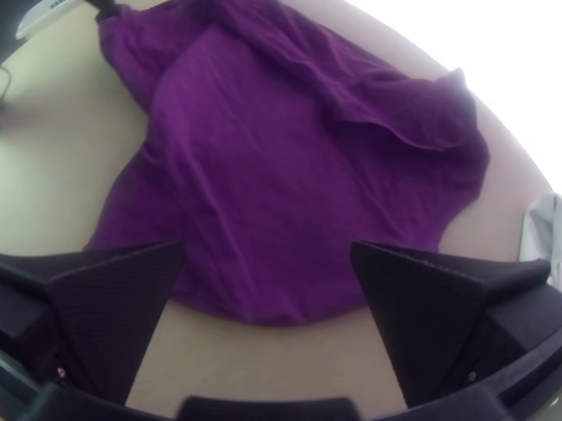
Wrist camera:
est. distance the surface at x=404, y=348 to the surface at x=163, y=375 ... 21.2 centimetres
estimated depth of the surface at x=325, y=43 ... 29.7 centimetres
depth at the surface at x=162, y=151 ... 19.7 centimetres
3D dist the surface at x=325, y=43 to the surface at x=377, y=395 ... 40.7 centimetres
